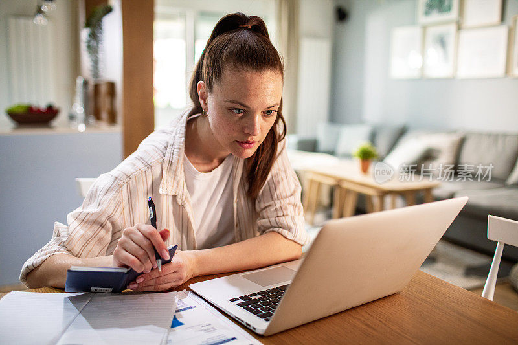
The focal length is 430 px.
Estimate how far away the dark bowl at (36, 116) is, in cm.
243.0
